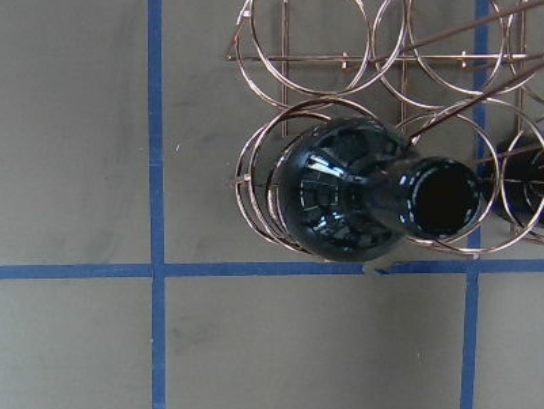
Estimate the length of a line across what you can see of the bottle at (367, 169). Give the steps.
Physical size ≈ 6.6 cm
Edge pixels: (353, 117), (390, 249)
Apparent size = √((390 - 353)² + (249 - 117)²) = 137 px
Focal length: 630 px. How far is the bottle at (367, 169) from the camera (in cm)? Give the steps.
Depth = focal length × physical size / apparent size = 630 × 6.6 / 137 = 30.4 cm
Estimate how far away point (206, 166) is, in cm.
45.8
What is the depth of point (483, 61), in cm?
45.6
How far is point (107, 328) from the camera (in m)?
0.47
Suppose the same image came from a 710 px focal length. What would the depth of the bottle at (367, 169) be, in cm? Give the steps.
Depth = focal length × physical size / apparent size = 710 × 6.6 / 137 = 34.2 cm
